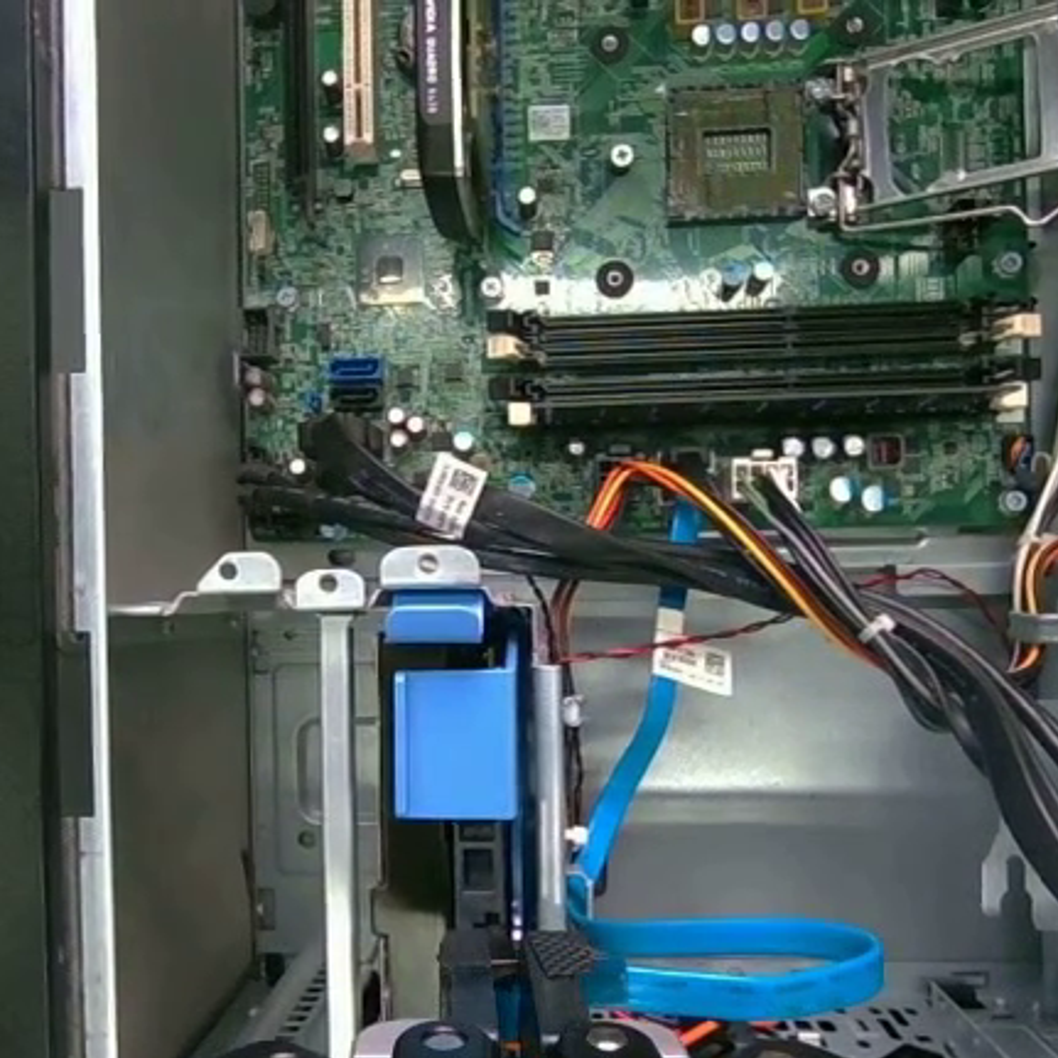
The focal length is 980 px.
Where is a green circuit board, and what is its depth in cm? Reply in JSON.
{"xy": [590, 79], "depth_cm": 30.8}
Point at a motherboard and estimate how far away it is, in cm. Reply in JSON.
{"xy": [563, 239], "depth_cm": 30.9}
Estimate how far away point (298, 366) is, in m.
0.315
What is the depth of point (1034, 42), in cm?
27.9
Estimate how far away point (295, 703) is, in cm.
33.0
